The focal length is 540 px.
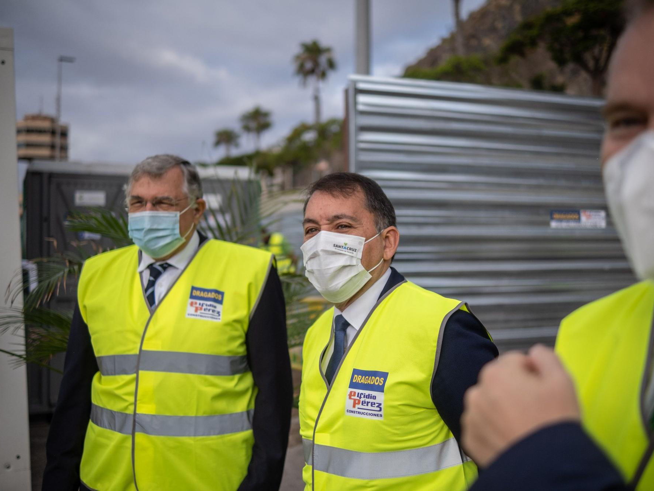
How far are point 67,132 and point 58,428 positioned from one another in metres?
42.2

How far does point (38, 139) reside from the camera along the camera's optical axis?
1167 inches

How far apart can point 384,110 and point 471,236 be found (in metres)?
1.21

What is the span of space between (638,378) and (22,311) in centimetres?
327

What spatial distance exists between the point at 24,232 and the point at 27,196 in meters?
0.37

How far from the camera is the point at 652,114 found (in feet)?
2.54

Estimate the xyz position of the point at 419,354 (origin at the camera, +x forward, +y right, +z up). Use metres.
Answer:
(1.70, 0.29, -0.34)

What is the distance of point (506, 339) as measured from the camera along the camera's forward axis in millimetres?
4373

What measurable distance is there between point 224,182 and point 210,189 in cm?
18

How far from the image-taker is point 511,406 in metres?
0.72

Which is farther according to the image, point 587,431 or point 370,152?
point 370,152

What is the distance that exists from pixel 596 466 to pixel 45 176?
5.91 meters

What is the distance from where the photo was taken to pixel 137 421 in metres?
2.22

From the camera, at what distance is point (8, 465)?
3.14m

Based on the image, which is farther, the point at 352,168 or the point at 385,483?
the point at 352,168

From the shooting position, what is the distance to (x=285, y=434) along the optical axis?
2.31 meters

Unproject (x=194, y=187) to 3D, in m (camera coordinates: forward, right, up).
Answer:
(2.71, -0.67, 0.29)

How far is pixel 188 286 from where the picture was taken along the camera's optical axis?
2.38m

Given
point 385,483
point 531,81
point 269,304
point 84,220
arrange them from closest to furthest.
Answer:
point 385,483 < point 269,304 < point 84,220 < point 531,81

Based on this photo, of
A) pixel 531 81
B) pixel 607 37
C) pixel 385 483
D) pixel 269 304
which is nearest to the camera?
pixel 385 483

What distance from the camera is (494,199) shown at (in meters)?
4.32

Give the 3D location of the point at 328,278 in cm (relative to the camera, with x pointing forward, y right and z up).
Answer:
(204, 0, -13)

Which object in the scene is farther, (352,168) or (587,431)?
(352,168)
